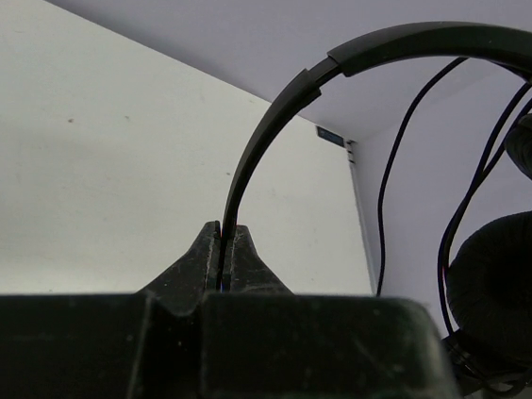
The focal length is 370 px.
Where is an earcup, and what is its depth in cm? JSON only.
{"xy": [499, 273], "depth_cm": 15.4}
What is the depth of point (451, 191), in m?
0.82
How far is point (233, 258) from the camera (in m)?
0.10
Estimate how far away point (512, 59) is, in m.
0.10
